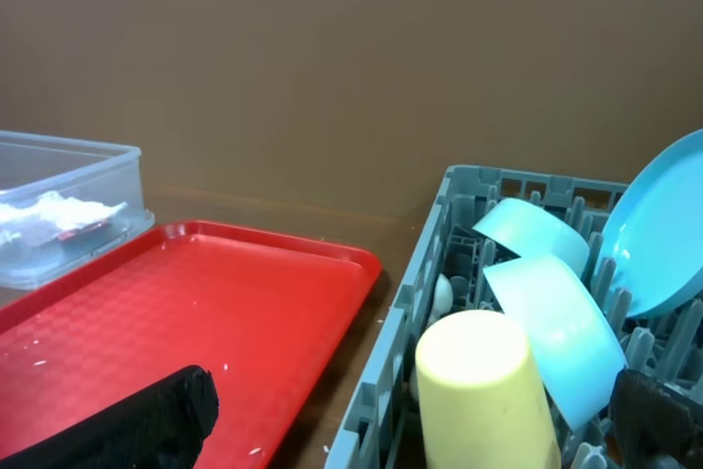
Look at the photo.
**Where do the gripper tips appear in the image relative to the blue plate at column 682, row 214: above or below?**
In the image, the gripper tips are below the blue plate at column 682, row 214.

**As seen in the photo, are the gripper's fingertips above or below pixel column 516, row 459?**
In the photo, the gripper's fingertips are above pixel column 516, row 459.

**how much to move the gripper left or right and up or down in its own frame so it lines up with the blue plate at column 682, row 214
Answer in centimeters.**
It's 24.5 centimeters right and 7.1 centimeters down in the gripper's frame.

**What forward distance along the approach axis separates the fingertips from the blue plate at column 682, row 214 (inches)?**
11.2 inches along the approach axis.

